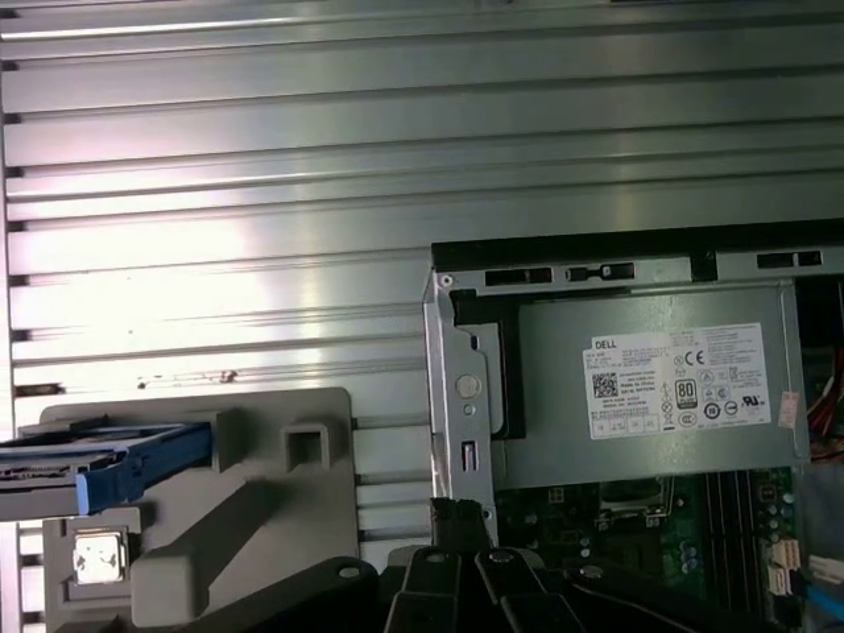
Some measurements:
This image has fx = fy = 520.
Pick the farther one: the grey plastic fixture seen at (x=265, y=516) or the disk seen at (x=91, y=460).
the grey plastic fixture
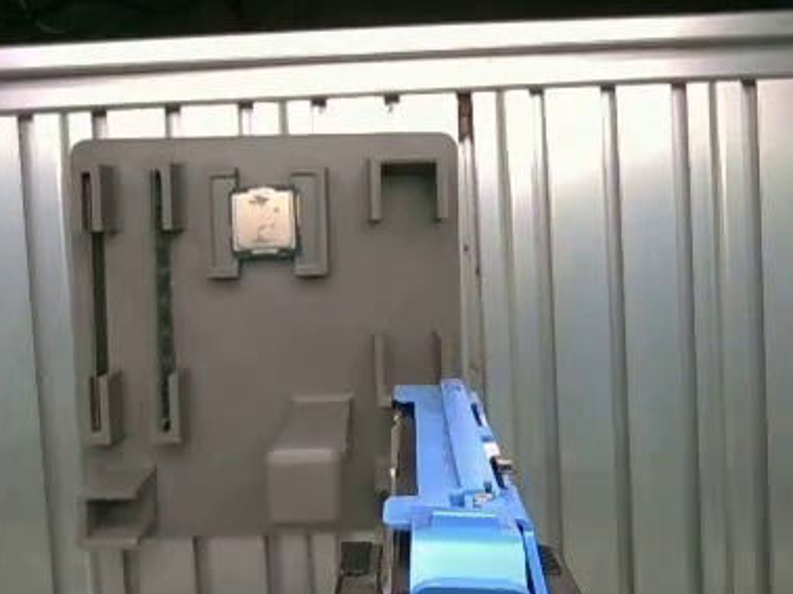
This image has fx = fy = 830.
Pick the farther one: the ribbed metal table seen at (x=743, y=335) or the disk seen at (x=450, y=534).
the ribbed metal table
